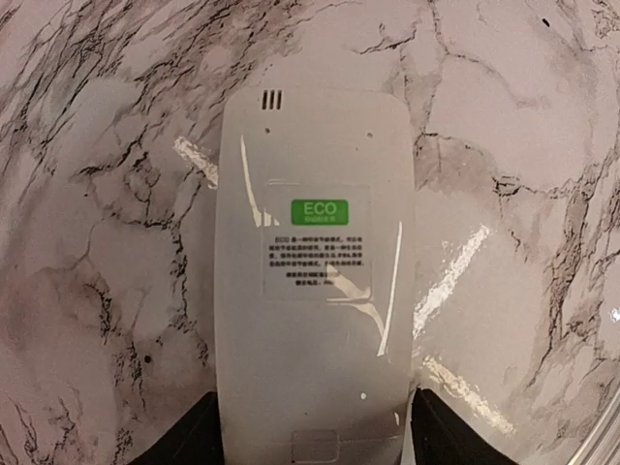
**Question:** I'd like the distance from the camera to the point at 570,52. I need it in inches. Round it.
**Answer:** Close to 5 inches.

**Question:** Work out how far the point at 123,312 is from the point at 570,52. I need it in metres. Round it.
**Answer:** It comes to 0.24 metres.

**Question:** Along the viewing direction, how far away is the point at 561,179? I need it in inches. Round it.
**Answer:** Looks like 4 inches.

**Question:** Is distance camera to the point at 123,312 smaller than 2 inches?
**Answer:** nope

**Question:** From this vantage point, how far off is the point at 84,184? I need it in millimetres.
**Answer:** Somewhere near 97 millimetres.

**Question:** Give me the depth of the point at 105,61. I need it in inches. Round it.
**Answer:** Somewhere near 4 inches.

